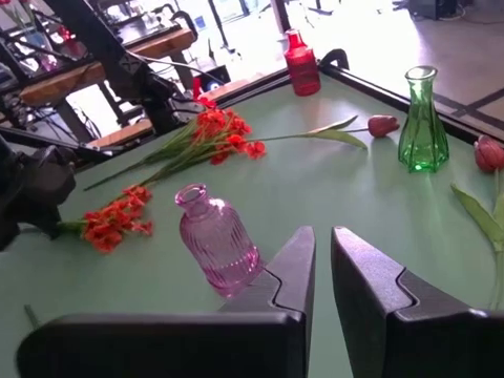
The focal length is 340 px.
To back away from the tulip located at x=490, y=153, should the gripper move toward the left or right side of the image? Format: JSON
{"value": "left"}
Looking from the camera, where would a wedge on the green vase located at x=422, y=143 stop it from drifting sideways into the small red bloom located at x=254, y=147, left or right? Format: JSON
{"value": "left"}
If the small red bloom located at x=254, y=147 drifted to the left in the image and the tulip located at x=490, y=153 didn't move, would the two get closer horizontally? Format: JSON
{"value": "no"}
